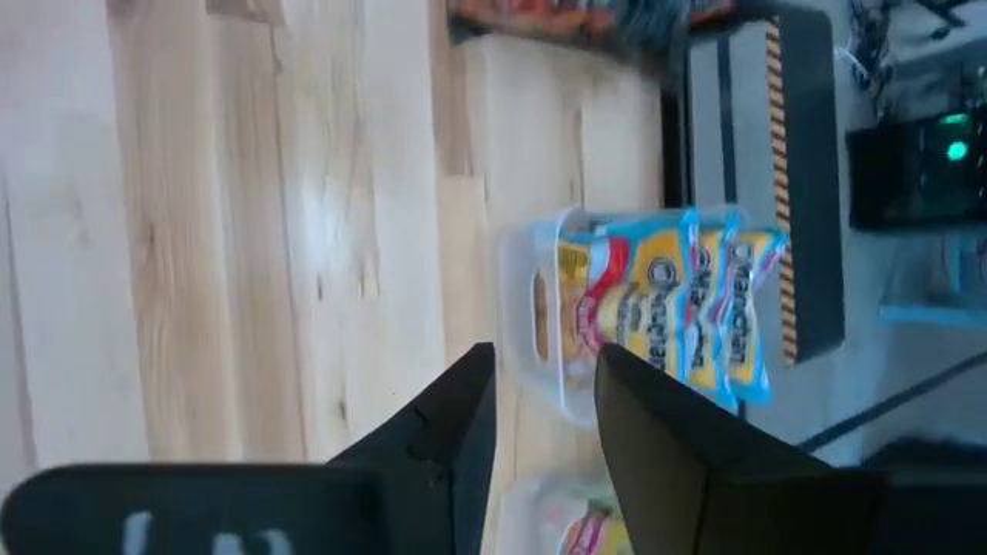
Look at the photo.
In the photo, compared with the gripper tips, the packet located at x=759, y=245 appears higher.
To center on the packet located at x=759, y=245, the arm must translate right.
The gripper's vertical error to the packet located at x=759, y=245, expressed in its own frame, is 5 centimetres down.
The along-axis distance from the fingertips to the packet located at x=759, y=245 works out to 27 centimetres.
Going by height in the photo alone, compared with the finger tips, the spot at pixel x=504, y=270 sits higher.
